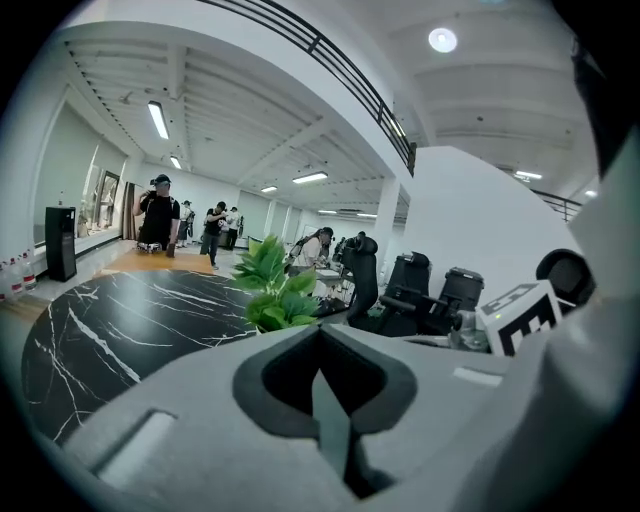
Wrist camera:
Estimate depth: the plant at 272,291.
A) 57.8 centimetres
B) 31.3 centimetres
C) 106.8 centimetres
B) 31.3 centimetres
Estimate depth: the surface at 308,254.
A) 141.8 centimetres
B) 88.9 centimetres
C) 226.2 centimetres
C) 226.2 centimetres
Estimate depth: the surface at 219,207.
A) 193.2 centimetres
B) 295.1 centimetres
B) 295.1 centimetres
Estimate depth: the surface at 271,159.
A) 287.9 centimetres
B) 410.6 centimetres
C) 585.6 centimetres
A) 287.9 centimetres
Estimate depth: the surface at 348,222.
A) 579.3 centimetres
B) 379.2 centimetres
A) 579.3 centimetres
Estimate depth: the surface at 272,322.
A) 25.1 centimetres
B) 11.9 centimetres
A) 25.1 centimetres
